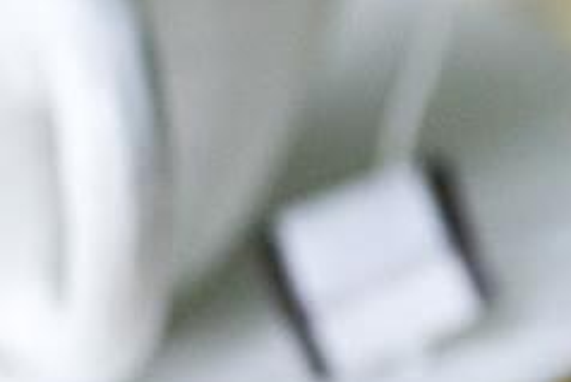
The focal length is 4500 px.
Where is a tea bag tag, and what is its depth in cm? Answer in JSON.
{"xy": [377, 267], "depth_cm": 49.7}
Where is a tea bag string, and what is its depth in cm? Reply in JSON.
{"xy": [416, 80], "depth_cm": 55.8}
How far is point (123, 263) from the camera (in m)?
0.472
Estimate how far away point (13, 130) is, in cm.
47.8
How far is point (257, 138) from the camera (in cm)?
50.5
